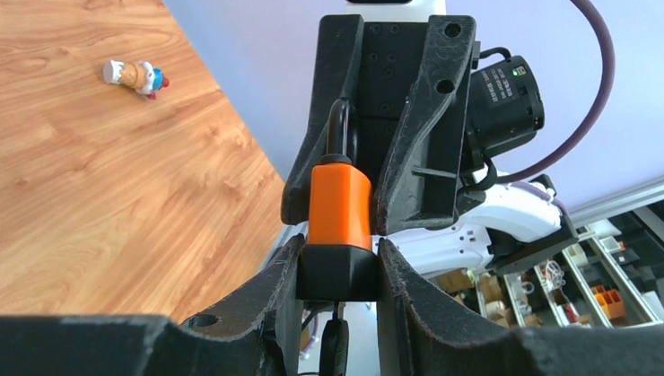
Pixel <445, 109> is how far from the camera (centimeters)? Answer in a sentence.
Pixel <445, 109> sits 17.1 cm from the camera.
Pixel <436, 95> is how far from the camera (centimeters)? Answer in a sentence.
Pixel <436, 95> lies at roughly 16.9 cm from the camera.
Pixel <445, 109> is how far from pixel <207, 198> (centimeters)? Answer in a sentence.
Pixel <207, 198> and pixel <445, 109> are 45.9 cm apart.
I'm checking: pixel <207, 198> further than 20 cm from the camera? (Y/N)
Y.
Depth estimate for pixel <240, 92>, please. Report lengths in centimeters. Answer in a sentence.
Measured from the camera, pixel <240, 92> is 79.0 cm away.
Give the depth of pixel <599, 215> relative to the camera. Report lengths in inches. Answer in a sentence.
The camera is separated from pixel <599, 215> by 29.1 in.
